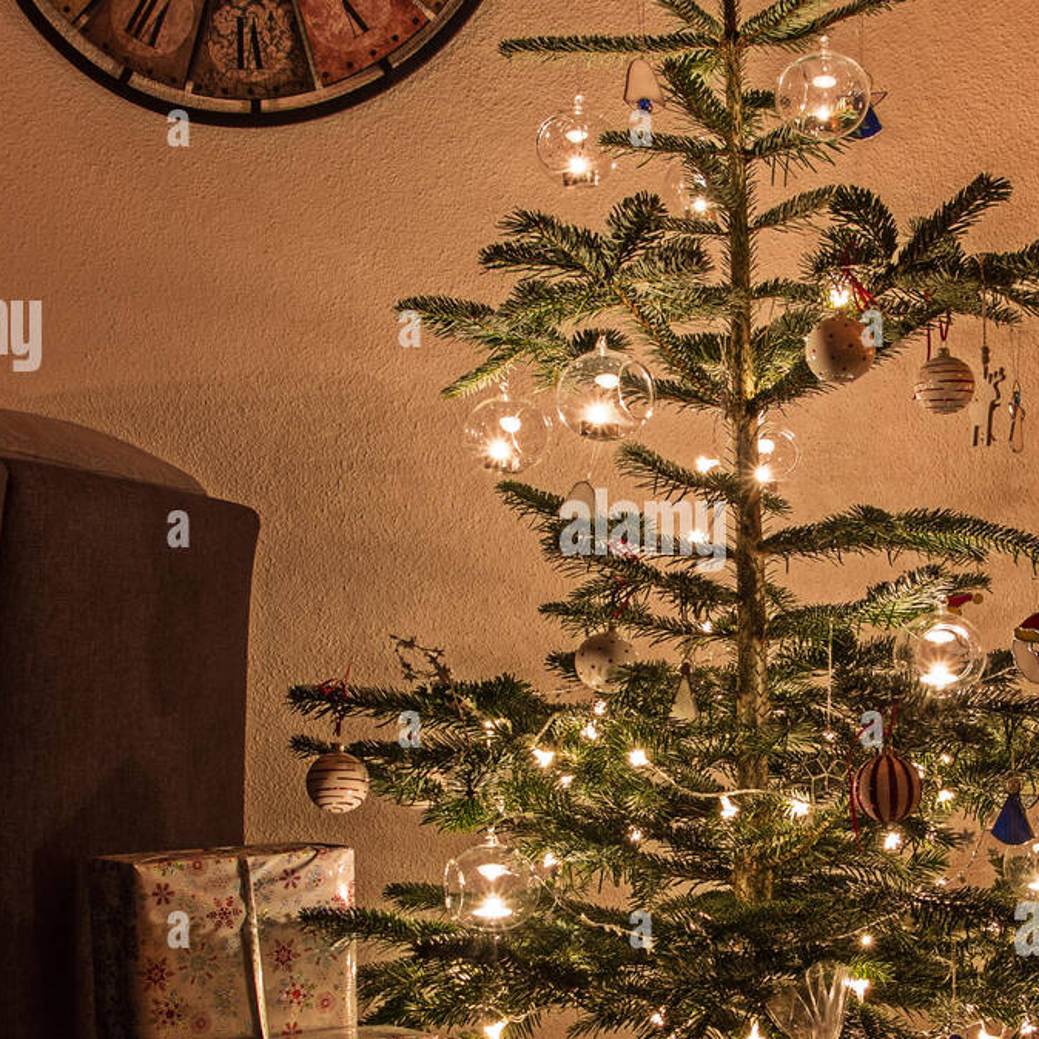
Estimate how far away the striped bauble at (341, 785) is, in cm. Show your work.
Opposite edges: (336, 749), (336, 814)
True span ≈ 9.7 cm
Span in pixels = 814 - 749 = 65 px
Focal length ≈ 1780 px
Depth = focal length × true span / span in pixels = 1780 × 9.7 / 65 = 265.6 cm
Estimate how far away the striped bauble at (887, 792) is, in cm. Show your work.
Opposite edges: (887, 751), (887, 825)
True span ≈ 9.7 cm
Span in pixels = 825 - 751 = 74 px
Depth = focal length × true span / span in pixels = 1780 × 9.7 / 74 = 233.3 cm
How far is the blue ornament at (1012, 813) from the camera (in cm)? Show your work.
Opposite edges: (1014, 786), (1014, 847)
True span ≈ 8.8 cm
Span in pixels = 847 - 786 = 61 px
Depth = focal length × true span / span in pixels = 1780 × 8.8 / 61 = 256.8 cm
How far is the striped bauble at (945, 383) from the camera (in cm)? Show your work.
Opposite edges: (923, 364), (967, 406)
True span ≈ 8.6 cm
Span in pixels = √((967 - 923)² + (406 - 364)²) = 61 px
Depth = focal length × true span / span in pixels = 1780 × 8.6 / 61 = 251.0 cm
